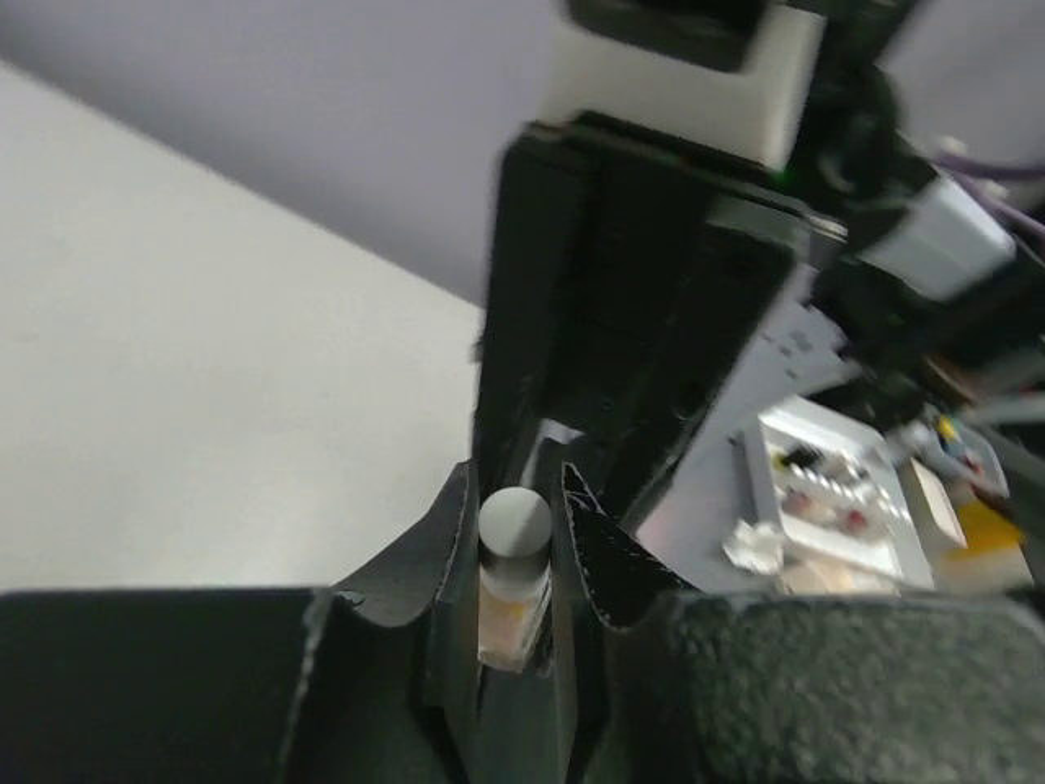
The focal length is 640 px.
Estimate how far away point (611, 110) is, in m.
0.151
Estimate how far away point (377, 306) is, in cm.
71.4
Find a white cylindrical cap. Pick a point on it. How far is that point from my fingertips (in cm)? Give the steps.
Where the fingertips would meet: at (519, 476), depth ~ 14.9 cm
White cylindrical cap: at (513, 515), depth ~ 13.5 cm
Ahead = object depth - fingertip depth = 13.5 - 14.9 = -1.4 cm
Right of the fingertips ~ -0.1 cm
Down from the fingertips ~ 0.7 cm
Distance = sqrt(ahead**2 + right**2 + down**2) = sqrt((-1.4)**2 + (-0.1)**2 + 0.7**2) = 1.6 cm
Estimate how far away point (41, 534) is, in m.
0.444
